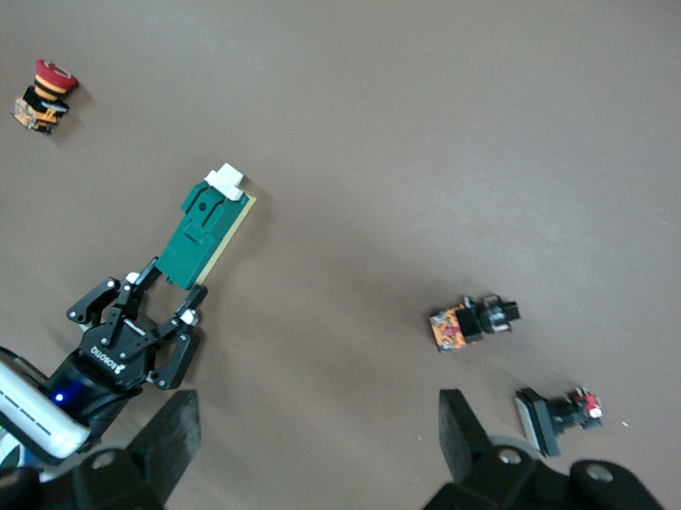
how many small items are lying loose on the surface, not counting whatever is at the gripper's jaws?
three
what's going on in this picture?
a black robotic gripper is at a green block with a white end on a plain grey-brown surface, with a few small colourful parts scattered around and dark gripper fingers at the bottom edge.
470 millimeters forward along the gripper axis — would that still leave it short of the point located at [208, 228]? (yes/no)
No.
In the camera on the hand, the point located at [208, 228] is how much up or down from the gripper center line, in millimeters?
59 millimeters up.
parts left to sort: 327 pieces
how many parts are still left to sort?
327 pieces
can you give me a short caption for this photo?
robot gripper among small scattered parts
